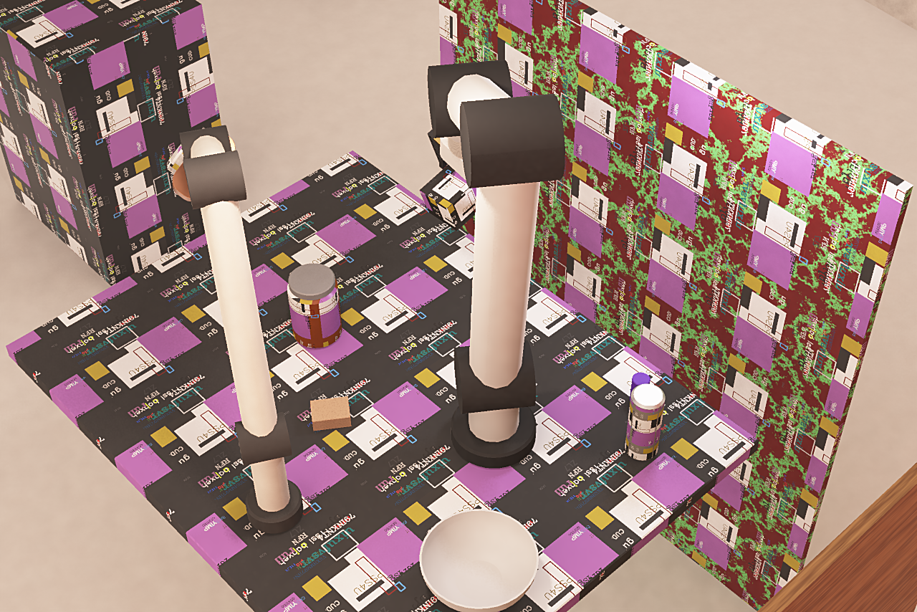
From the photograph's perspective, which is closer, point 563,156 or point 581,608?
point 563,156

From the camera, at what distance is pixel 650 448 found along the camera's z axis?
222.6 cm

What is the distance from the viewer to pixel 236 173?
182.6cm

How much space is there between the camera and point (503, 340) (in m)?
2.022

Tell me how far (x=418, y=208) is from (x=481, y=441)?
61.8 cm

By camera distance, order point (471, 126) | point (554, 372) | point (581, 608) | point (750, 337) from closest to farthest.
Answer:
point (471, 126), point (554, 372), point (750, 337), point (581, 608)

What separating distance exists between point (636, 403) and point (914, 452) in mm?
1432

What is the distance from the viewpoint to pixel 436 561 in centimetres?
209.0

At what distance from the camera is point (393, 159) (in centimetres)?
412.3

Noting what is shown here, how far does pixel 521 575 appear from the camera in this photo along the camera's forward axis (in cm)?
207.5

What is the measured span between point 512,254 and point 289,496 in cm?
57.8

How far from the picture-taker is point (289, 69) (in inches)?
175.03

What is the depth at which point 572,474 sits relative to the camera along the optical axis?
2232 millimetres

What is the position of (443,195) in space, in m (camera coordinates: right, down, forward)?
(-0.024, -0.183, 2.322)

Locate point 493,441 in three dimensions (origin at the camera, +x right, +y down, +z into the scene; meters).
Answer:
(0.057, 0.217, 2.235)

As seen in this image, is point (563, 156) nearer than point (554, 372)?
Yes

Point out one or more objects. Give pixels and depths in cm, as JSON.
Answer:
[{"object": "bowl", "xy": [478, 560], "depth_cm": 211.2}, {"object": "can", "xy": [645, 421], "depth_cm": 217.7}]

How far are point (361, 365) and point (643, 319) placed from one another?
2.206 ft
